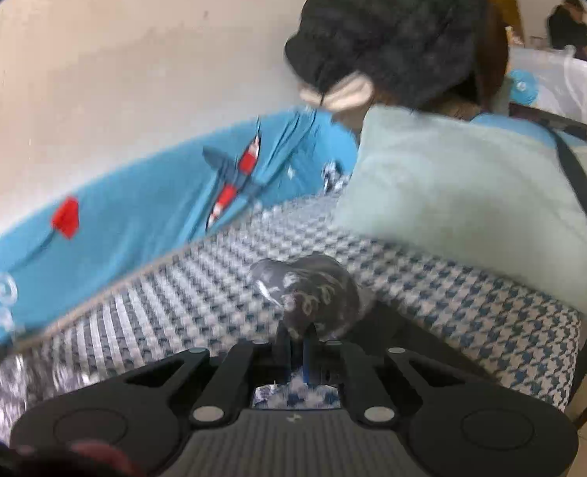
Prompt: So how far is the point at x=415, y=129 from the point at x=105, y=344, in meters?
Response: They're about 0.518 m apart.

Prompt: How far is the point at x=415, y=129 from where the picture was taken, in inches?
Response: The point at x=415, y=129 sits about 15.2 in away.

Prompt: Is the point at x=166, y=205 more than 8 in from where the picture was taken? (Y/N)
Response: Y

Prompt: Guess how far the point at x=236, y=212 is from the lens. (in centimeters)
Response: 52.3 cm, roughly.

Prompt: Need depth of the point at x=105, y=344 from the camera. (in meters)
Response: Approximately 0.294 m.

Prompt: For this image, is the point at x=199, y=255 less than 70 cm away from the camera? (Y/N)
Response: Y

